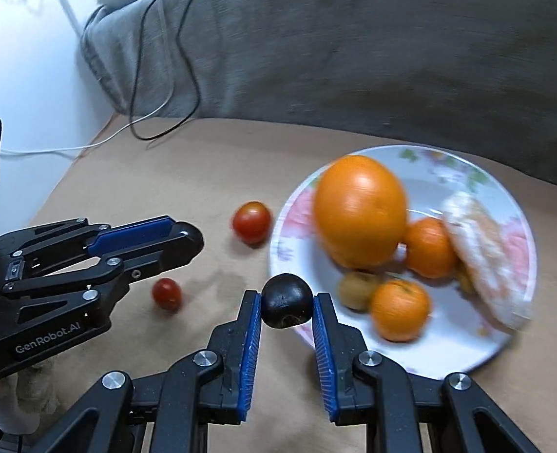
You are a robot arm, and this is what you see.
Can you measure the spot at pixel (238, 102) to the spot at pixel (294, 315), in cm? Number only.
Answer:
29.1
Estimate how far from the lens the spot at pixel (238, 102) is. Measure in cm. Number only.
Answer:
33.4
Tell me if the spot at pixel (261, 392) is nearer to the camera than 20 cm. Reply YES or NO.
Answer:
YES.
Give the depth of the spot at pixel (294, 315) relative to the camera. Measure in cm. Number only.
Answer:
11.5
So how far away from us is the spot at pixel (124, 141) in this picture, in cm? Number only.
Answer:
41.5
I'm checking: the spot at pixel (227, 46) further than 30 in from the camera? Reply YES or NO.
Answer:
NO.
